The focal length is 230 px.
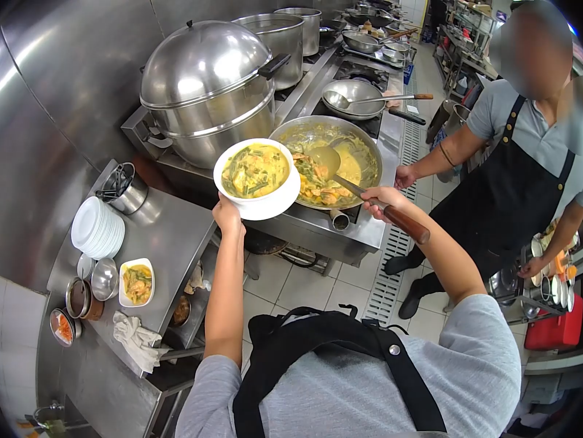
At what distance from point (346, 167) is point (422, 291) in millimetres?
1098

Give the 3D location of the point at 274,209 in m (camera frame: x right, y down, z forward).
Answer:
(-0.037, -0.021, 0.490)

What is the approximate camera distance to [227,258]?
42.3 cm

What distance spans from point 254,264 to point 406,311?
1063 mm

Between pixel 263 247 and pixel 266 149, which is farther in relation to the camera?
pixel 263 247

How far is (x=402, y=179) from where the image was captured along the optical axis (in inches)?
33.40

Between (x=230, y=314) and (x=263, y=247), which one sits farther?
(x=263, y=247)

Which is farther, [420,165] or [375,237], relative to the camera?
[420,165]

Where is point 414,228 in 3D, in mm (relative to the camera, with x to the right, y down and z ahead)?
(205, 16, 334)

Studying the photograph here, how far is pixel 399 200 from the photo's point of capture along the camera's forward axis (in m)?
0.402

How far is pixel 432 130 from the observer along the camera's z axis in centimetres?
176.3

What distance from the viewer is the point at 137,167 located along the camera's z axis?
809 millimetres

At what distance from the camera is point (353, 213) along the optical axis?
0.692 m

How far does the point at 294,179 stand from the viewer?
512 millimetres

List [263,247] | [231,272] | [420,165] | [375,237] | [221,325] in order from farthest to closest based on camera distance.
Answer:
[263,247]
[420,165]
[375,237]
[231,272]
[221,325]

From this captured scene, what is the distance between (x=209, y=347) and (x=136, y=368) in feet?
1.354

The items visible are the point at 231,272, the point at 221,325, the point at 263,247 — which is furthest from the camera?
the point at 263,247

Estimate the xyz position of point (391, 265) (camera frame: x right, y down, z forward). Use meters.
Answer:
(0.691, 0.321, 1.415)

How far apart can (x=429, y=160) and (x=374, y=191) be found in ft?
1.524

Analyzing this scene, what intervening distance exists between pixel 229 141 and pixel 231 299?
1.547 feet

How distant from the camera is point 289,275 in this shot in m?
1.427

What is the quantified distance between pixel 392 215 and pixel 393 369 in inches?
10.76

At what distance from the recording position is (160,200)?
717 millimetres
